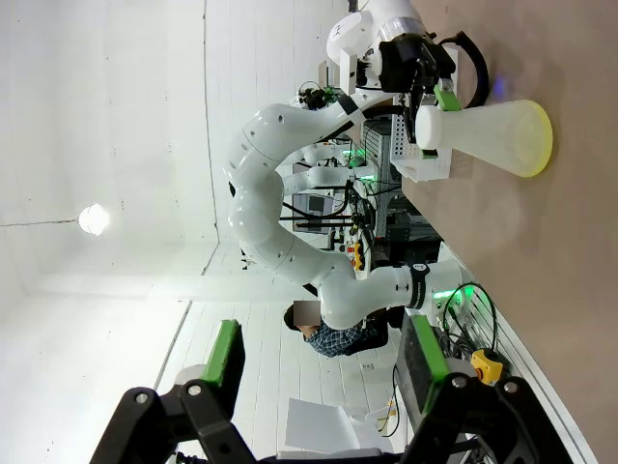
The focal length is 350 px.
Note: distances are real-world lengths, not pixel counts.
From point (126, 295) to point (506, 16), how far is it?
444.1 cm

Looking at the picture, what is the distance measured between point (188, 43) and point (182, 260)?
2973 mm

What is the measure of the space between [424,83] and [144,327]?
3739 millimetres

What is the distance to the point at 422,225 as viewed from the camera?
2272mm

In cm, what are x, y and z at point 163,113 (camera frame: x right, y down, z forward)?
(-196.2, -166.5, 420.1)

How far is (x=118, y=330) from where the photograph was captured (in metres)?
3.291

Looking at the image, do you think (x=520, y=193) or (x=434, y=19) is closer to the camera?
(x=520, y=193)

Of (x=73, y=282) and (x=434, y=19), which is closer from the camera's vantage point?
(x=434, y=19)

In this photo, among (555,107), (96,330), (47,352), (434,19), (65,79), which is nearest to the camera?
(555,107)

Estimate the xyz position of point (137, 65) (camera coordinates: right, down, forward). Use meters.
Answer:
(-2.299, -2.300, 3.866)

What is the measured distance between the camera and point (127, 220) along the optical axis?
15.694ft

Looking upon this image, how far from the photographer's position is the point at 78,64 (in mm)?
3683

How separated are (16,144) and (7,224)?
1.279 m

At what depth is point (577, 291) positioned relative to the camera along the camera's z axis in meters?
0.316

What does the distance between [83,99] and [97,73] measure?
1.343 feet

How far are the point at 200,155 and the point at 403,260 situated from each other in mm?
3254

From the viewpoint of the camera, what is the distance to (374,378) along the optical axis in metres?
2.888

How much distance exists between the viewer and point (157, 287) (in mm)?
4080

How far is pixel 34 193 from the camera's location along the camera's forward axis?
4209 millimetres

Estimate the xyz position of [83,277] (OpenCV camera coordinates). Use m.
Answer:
(-3.153, 0.557, 4.132)

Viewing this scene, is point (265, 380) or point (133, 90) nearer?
point (265, 380)

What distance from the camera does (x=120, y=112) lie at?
409.8 centimetres

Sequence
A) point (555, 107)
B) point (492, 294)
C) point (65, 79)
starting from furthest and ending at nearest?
point (65, 79) > point (492, 294) > point (555, 107)
